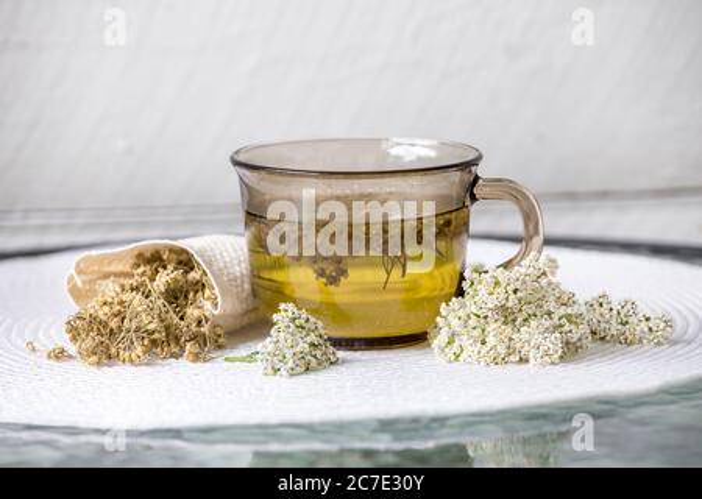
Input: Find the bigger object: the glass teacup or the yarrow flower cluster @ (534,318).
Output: glass teacup
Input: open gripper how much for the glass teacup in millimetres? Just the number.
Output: 74
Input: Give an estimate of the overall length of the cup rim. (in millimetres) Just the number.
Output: 92
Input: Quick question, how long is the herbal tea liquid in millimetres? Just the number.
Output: 74
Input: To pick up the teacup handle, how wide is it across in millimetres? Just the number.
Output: 28
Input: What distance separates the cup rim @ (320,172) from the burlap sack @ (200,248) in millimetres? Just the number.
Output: 66
